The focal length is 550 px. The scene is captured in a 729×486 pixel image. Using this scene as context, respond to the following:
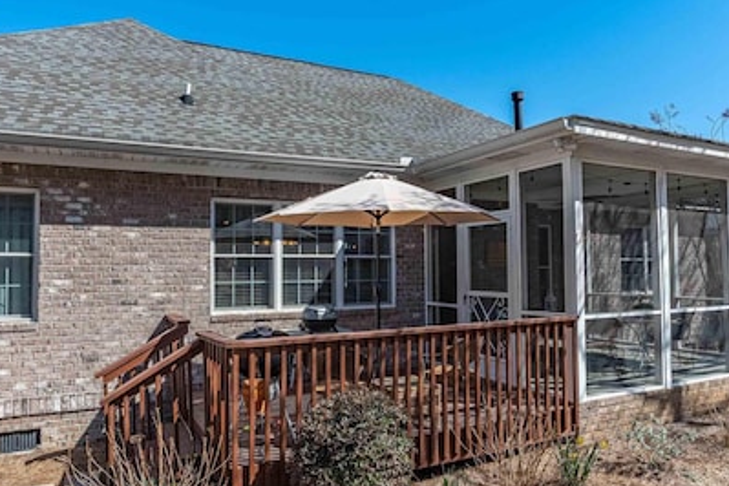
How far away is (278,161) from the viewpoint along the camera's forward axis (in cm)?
699

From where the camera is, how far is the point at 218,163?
22.1 ft

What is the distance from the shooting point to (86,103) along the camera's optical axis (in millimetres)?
7000

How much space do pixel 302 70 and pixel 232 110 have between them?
13.2 ft

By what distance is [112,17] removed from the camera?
34.4ft

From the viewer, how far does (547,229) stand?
20.9ft

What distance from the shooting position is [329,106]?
10022 millimetres

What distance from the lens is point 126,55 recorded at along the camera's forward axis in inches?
364

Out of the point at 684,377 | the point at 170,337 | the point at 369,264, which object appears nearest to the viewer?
the point at 170,337

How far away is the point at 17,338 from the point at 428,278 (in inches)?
214

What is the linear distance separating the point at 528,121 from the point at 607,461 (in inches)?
366

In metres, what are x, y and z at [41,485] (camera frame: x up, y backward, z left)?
(-2.31, -5.09, 3.09)

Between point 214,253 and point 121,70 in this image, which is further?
point 121,70

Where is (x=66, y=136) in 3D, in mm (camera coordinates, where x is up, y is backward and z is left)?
(1158, -5883, 3232)

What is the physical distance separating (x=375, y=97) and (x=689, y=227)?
656cm

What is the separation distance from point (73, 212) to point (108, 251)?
22.9 inches

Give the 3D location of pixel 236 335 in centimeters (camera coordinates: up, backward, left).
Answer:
(-123, -719, 170)

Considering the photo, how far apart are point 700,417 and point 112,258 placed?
7.52m

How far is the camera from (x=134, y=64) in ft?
29.3

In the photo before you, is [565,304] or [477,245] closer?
[565,304]

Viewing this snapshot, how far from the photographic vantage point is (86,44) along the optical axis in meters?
9.08

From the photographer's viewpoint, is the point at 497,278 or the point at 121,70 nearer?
the point at 497,278

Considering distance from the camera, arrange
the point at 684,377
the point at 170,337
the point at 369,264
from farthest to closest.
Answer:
the point at 369,264, the point at 684,377, the point at 170,337
